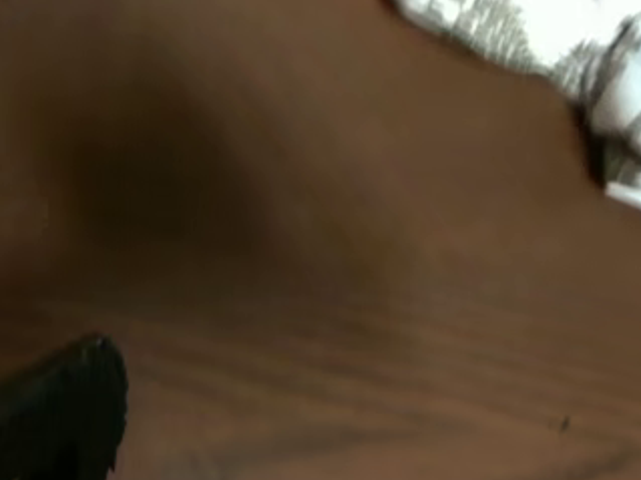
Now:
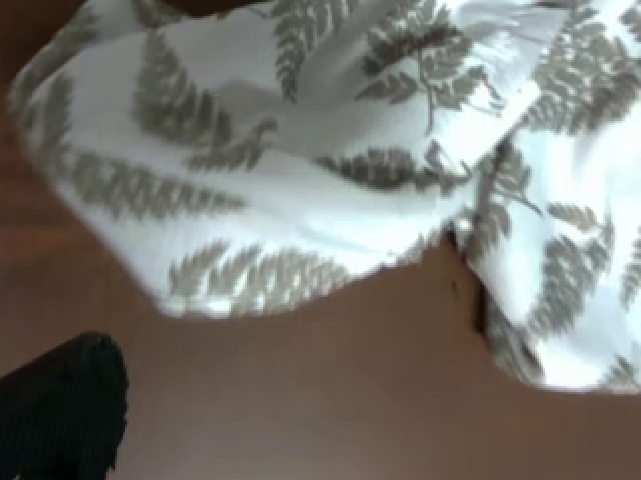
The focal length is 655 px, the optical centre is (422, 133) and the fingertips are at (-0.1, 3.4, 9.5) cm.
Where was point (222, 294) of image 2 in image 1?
[456, 2]
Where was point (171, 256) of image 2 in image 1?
out of view
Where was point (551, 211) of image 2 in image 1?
out of view
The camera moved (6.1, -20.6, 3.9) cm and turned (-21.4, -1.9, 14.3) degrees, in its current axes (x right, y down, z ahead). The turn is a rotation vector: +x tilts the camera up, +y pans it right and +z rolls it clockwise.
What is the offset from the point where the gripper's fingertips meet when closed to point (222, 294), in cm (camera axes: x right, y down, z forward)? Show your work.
In image 1: (456, 2)
Lens distortion: small
Without the rotation = (456, 2) rotated by (21.4, 1.9, -14.3) degrees = (412, -294)
Shift in y = -294 - 294 = -588 px
Pixels from centre = -294 - 133 = -427 px
Depth = (focal length × move down - pixels from centre × move ahead) / shift = (655 × (-20.6) - (-427) × 3.9) / (-588) = (-13493 - (-1665.3)) / (-588) = -11827.7 / (-588) = 20.1 cm
Right of the camera = (x - centre x) × depth / focal length = (222 - 422) × 20.1 / 655 = -6.1 cm
Down from the camera = (y - centre y) × depth / focal length = (294 - 133) × 20.1 / 655 = 4.9 cm
From the fingertips = (right, down, depth) - fingertips = (-6.1, 4.9, 20.1) - (-0.1, 3.4, 9.5) = (-6.0, 1.5, 10.6) cm
Is that point where the fingertips would close? no
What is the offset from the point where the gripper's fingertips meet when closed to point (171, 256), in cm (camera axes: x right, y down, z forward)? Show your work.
In image 1: out of view, so can't triangulate
Estimated depth ≈ 19.4 cm
Right of the camera = (x - centre x) × depth / focal length = (171 - 422) × 19.4 / 655 = -7.4 cm
Down from the camera = (y - centre y) × depth / focal length = (256 - 133) × 19.4 / 655 = 3.6 cm
From the fingertips = (right, down, depth) - fingertips = (-7.4, 3.6, 19.4) - (-0.1, 3.4, 9.5) = (-7.3, 0.2, 9.9) cm
Is that point where the fingertips would close? no
